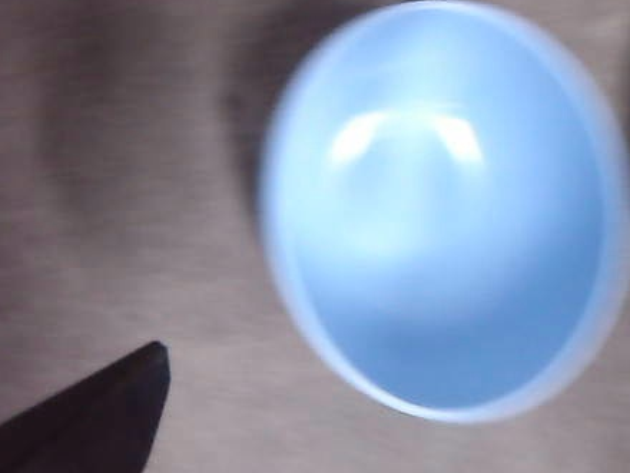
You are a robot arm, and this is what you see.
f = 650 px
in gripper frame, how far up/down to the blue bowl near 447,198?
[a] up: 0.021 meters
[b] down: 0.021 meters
b
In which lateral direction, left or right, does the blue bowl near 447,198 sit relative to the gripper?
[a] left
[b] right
b
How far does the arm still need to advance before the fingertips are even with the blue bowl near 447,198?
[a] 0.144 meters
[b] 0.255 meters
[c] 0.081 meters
a
